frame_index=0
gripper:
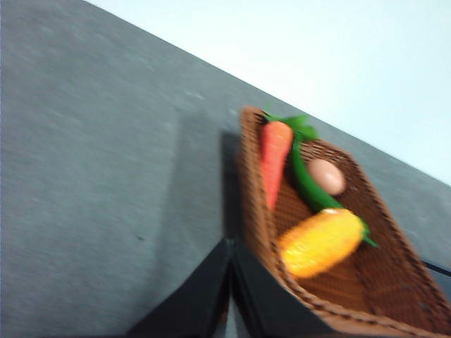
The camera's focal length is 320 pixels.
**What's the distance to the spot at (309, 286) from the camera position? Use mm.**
approx. 298 millimetres

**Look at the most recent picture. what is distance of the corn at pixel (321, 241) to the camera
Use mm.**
approx. 281 millimetres

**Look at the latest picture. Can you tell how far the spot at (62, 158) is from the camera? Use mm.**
approx. 285 millimetres

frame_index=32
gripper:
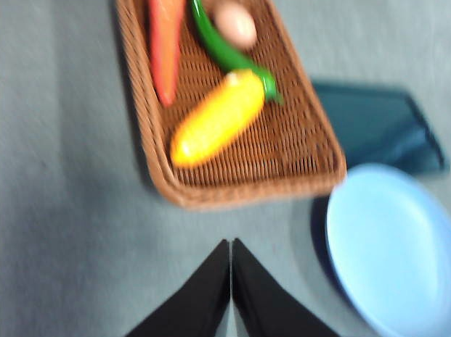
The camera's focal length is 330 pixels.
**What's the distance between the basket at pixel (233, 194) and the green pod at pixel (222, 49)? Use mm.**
approx. 200 millimetres

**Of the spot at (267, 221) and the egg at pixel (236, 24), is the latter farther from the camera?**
yes

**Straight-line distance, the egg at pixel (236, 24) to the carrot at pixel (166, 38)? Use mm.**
approx. 102 millimetres

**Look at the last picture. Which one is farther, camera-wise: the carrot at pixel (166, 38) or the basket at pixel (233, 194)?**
the carrot

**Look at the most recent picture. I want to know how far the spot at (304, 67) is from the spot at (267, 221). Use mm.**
approx. 262 millimetres

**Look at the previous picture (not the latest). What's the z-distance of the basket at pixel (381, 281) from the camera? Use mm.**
approx. 329 millimetres

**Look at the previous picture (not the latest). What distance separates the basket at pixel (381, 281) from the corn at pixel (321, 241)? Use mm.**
approx. 102 millimetres

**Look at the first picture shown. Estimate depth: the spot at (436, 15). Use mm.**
approx. 663 millimetres

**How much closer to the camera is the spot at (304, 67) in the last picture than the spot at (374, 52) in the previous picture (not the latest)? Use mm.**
217 millimetres

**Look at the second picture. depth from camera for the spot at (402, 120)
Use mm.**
approx. 514 millimetres

